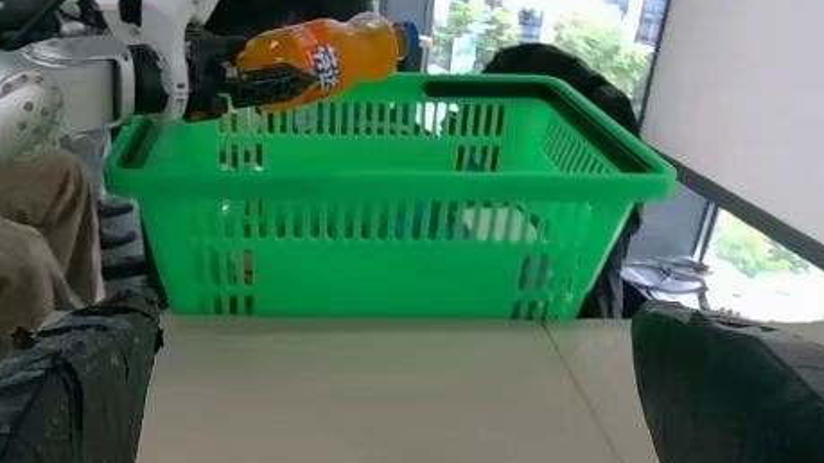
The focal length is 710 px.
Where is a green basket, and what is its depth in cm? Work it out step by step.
Location: (383, 225)
Endpoints: (117, 192), (655, 198)
Size in pixels = sqrt((655 - 117)^2 + (198 - 192)^2) = 538 px
Real size ≈ 39.0 cm
Distance from the camera = focal length * real size / size in pixels = 710 * 39.0 / 538 = 51.5 cm
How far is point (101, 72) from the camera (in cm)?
42.7
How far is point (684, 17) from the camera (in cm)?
100.2
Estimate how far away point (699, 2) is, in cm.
97.9
